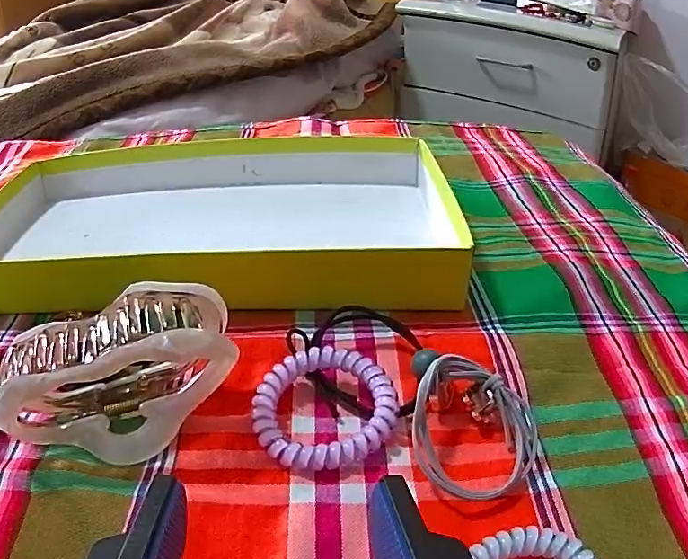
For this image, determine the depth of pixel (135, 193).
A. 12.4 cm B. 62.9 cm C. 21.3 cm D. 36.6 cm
D. 36.6 cm
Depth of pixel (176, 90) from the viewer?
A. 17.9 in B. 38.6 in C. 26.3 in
C. 26.3 in
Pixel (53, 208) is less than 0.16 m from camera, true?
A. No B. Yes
A. No
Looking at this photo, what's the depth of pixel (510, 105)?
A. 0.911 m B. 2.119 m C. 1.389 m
A. 0.911 m
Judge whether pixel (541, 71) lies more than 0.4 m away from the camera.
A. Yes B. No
A. Yes
